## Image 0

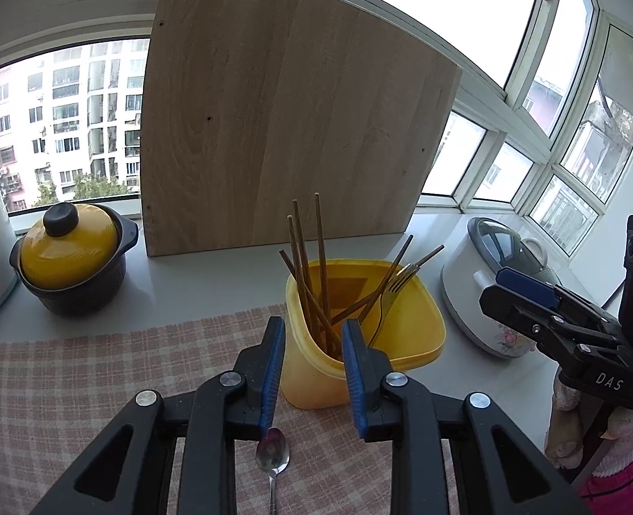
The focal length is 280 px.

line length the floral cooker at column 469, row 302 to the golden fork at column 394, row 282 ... 22.3 cm
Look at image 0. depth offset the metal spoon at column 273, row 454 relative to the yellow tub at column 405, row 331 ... -6.1 cm
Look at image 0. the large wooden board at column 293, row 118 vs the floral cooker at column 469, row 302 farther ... The floral cooker
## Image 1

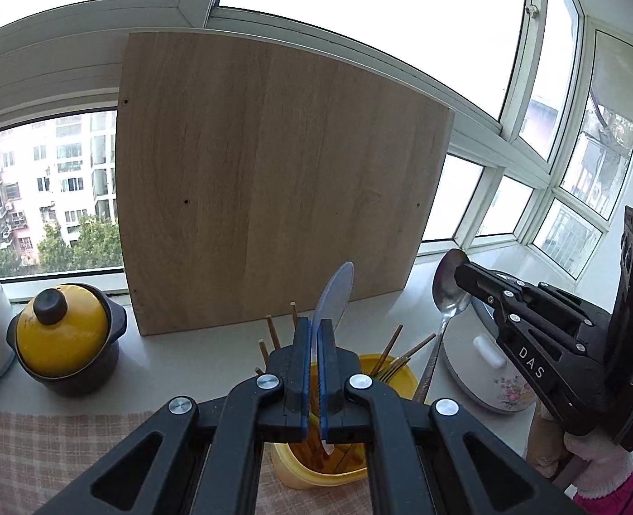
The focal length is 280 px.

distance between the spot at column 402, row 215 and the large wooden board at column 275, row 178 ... 26.9 cm
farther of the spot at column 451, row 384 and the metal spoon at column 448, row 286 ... The spot at column 451, row 384
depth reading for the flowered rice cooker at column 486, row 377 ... 34.6 cm
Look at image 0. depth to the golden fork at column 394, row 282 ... 28.2 cm
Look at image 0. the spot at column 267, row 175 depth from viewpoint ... 39.3 cm
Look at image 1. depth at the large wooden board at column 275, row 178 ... 34.9 cm
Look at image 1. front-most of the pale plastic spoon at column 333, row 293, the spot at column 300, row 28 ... The pale plastic spoon at column 333, row 293
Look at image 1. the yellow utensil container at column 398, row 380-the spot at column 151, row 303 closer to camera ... The yellow utensil container at column 398, row 380
